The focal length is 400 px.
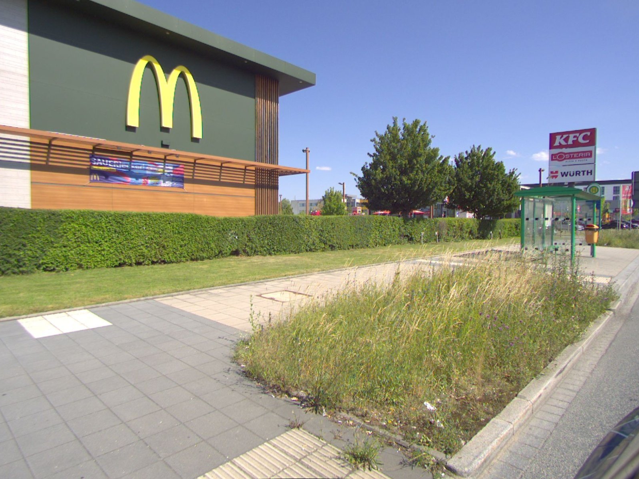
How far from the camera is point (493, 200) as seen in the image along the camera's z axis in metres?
26.9

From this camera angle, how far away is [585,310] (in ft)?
21.2

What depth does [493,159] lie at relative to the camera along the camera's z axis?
2722cm

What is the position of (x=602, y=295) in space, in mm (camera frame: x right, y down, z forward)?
(5058, 965, 7295)

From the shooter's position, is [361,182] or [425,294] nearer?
[425,294]

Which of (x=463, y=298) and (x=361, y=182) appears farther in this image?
(x=361, y=182)

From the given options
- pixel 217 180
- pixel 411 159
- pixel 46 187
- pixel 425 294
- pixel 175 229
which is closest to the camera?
pixel 425 294

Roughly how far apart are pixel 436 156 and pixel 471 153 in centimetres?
922

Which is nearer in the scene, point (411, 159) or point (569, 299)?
point (569, 299)

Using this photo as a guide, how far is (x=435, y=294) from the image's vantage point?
6221 millimetres

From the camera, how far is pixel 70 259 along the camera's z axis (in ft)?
30.9

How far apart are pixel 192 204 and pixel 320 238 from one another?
659cm

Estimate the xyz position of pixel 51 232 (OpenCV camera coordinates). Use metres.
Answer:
(-6.30, -0.15, 9.09)

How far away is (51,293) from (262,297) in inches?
146

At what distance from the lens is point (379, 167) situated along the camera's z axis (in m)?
19.9

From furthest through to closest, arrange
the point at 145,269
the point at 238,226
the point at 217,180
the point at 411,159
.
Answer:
the point at 411,159
the point at 217,180
the point at 238,226
the point at 145,269

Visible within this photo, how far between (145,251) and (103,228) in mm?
1253

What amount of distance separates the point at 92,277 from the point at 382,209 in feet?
56.8

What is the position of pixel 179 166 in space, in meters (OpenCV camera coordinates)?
(-6.33, -3.17, 17.65)

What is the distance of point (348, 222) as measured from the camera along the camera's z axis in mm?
16789

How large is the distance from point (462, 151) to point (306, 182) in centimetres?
1262

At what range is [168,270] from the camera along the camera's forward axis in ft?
32.5

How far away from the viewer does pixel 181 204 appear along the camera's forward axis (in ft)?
58.3
